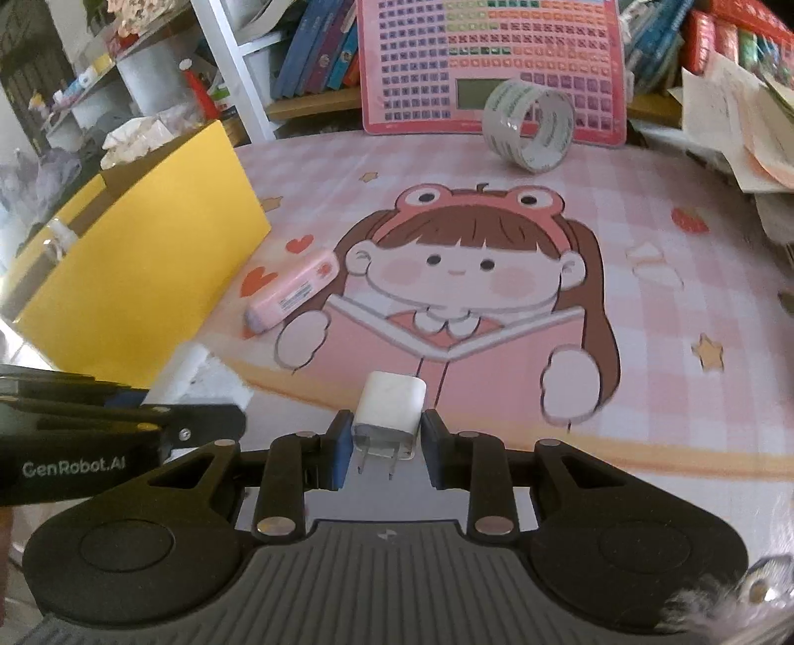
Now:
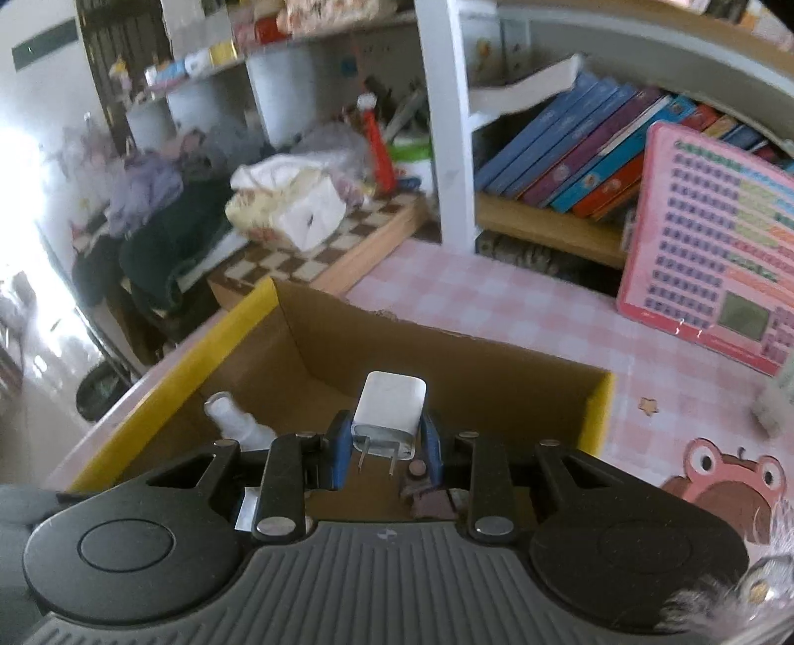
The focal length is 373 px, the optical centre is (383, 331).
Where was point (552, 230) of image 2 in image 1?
[320, 102]
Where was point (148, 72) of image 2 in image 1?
[55, 95]
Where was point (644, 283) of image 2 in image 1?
[379, 103]
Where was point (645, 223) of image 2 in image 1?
[366, 60]
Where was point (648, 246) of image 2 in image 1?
[373, 75]
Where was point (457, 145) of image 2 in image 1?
[233, 67]
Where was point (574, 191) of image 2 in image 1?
[338, 68]
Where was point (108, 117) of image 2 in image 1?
[35, 147]
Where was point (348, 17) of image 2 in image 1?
[157, 13]
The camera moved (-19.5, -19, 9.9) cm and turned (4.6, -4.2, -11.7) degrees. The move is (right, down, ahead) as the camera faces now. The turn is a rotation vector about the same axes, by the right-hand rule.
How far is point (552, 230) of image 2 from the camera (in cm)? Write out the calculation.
Match in image 1: (320, 102)
Lens distortion: too large to triangulate
Depth ≈ 40.7 cm
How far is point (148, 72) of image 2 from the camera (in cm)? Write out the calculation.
Match in image 1: (55, 95)
Lens distortion: too large to triangulate
Depth ≈ 71.1 cm
